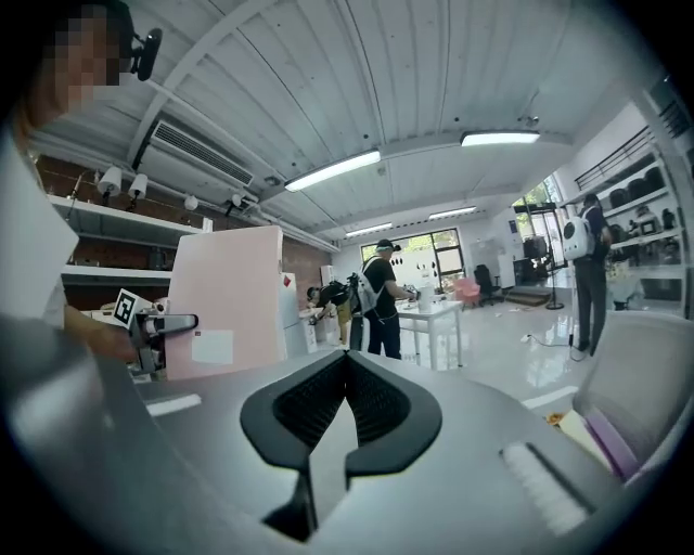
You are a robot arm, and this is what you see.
Guess how far point (413,145) is from the lens. A rough figure will do. Reply in plain English. 1.7 m or so.
Estimate the distance between the camera and point (476,232). A rough figure will do. Reply in plain English. Roughly 4.1 m.
Depth comparison between point (325,172) and point (227,242): which is farther? Reply in plain English. Point (325,172) lies farther out.
Find the distance between point (208,175) and the camera. A rough figure will do. Reply in plain English. Approximately 1.4 m.
Point (412,324) is it farther from camera than point (217,234)? Yes or no? Yes.
